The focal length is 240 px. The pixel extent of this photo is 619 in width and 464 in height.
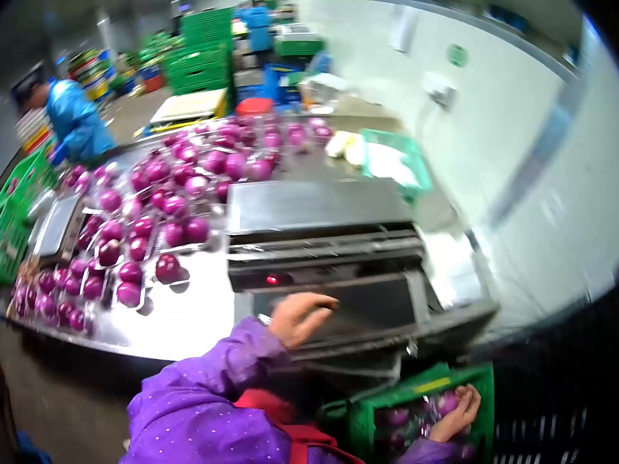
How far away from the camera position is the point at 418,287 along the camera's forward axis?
0.55 metres

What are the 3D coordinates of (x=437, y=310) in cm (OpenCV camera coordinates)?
(36.8, 21.9, 58.0)

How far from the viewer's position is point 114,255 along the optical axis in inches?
21.24

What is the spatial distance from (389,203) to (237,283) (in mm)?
439

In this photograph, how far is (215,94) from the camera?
4.959 ft

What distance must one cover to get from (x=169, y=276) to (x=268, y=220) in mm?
333

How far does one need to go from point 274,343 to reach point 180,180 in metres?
0.63

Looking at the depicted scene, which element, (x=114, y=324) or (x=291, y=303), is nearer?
(x=291, y=303)

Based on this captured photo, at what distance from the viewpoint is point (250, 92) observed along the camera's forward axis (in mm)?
2080

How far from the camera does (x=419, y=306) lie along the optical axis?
53.5cm

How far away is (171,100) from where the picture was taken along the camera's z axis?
4.728ft

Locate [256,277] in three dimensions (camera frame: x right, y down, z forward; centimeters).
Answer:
(-12.1, 10.3, 52.9)

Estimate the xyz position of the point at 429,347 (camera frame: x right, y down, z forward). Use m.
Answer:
(0.475, 0.443, 0.760)

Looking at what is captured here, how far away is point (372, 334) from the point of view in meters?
0.54

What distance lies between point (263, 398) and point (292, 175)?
2.571ft

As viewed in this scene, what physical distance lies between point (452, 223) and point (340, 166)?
0.52 metres

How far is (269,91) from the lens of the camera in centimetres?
207.9

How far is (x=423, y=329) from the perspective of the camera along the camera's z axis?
0.53m

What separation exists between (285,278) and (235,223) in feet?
0.57
